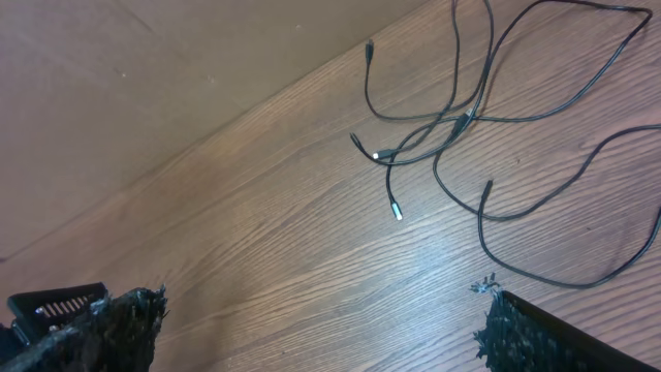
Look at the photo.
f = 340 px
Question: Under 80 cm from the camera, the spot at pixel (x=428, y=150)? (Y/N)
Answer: Y.

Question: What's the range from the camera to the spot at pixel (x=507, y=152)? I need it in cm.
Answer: That's 50.9 cm.

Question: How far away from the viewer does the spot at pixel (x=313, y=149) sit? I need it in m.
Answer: Looks like 0.644 m.

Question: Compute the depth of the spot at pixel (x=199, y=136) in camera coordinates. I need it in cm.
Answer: Somewhere near 76.1 cm.

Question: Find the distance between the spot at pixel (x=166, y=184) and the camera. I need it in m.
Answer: 0.766 m or so.

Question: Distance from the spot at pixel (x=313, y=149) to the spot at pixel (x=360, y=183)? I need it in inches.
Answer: The distance is about 4.8 in.

